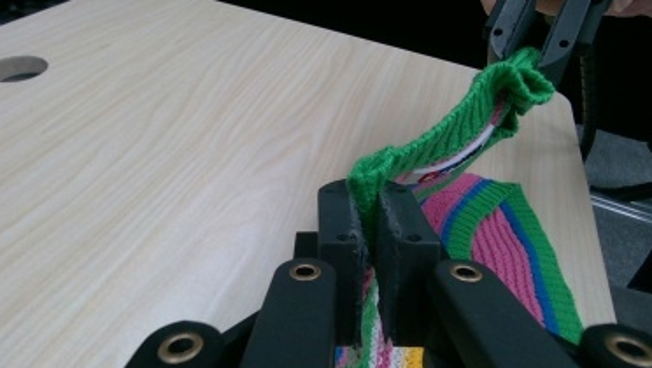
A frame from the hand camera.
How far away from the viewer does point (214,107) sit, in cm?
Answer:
Roughly 34.3 centimeters.
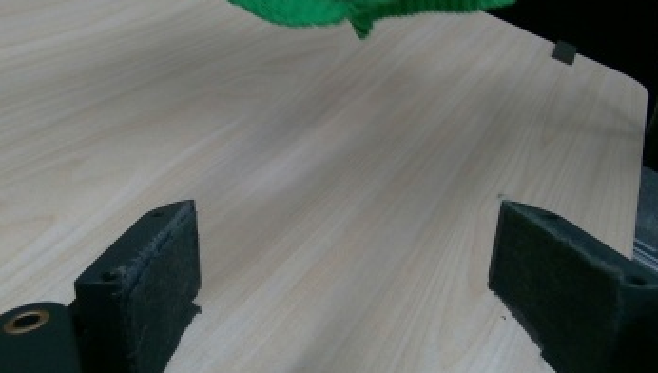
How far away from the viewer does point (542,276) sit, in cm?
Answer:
Roughly 8.3 centimeters.
